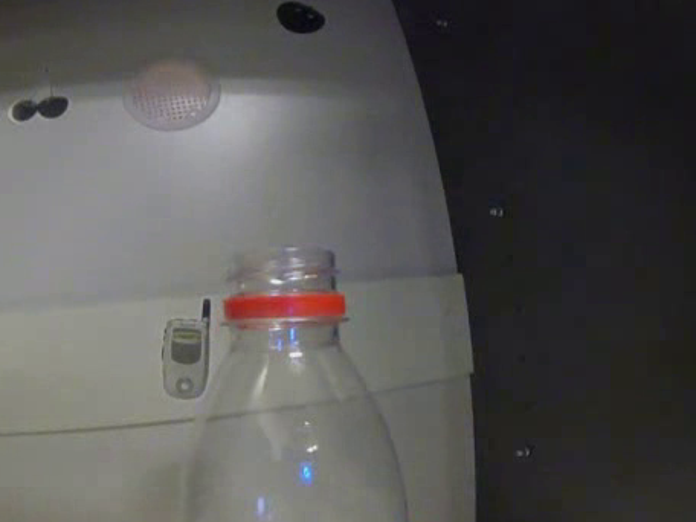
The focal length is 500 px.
Input: How far is the surface at column 238, row 394 from where the picture was taken?
[A] 67 mm [B] 110 mm [C] 180 mm [D] 41 mm
Output: B
Input: Find the distance between the surface at column 313, row 238 and the camera.
[A] 525 mm [B] 298 mm
Output: B
Input: Which is farther away in this picture, the surface at column 99, row 37 or the surface at column 618, row 193?
[A] the surface at column 618, row 193 [B] the surface at column 99, row 37
Output: B
